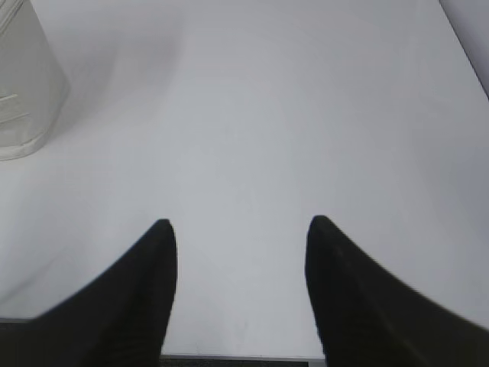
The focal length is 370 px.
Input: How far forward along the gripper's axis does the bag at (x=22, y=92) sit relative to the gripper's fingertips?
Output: 25.8 centimeters
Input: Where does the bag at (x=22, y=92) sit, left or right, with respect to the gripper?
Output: left
